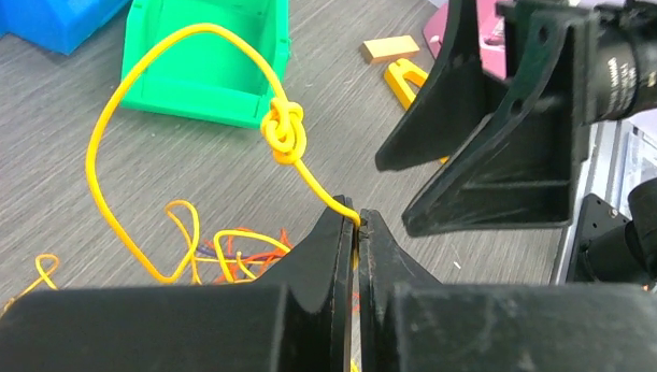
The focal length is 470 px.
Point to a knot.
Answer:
(283, 131)

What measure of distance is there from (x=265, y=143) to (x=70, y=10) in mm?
182

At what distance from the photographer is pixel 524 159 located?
0.213m

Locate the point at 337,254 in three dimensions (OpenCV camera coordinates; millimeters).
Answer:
(2, 14, 99)

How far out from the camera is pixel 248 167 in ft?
1.358

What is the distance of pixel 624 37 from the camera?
22.3cm

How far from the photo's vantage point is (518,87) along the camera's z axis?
199 millimetres

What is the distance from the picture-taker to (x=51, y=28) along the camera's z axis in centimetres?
36.8

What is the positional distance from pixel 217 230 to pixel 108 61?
0.185 metres

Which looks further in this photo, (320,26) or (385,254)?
(320,26)

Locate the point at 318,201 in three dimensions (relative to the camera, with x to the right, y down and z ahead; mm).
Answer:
(-8, 13, 420)

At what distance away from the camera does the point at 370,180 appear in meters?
0.451

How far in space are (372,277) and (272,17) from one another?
0.386 m

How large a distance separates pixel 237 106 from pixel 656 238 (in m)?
0.380

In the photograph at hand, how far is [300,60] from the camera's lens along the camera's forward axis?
0.499 m

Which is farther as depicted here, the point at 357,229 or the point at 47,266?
the point at 47,266

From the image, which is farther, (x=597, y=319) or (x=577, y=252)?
(x=577, y=252)

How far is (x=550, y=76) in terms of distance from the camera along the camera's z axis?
0.186m
